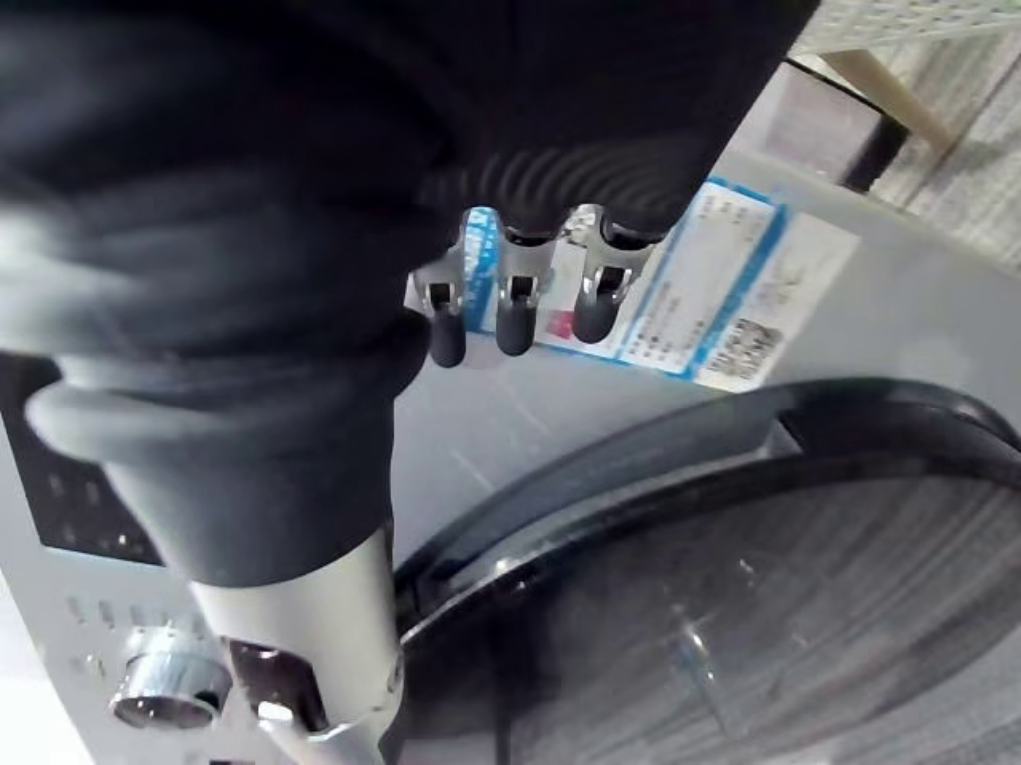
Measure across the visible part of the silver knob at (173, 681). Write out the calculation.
Actual span ~ 4.8 cm
Edges: (125, 669), (227, 696)
Span in pixels = sqrt((227 - 125)**2 + (696 - 669)**2) = 106 px
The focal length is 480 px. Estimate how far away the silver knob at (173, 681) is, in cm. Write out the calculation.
Depth = focal length * actual span / span in pixels = 480 * 4.8 / 106 = 21.7 cm
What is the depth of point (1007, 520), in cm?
23.4
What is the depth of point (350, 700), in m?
0.07
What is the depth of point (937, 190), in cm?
58.0
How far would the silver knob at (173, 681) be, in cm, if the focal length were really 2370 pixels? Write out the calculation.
Depth = focal length * actual span / span in pixels = 2370 * 4.8 / 106 = 107.3 cm
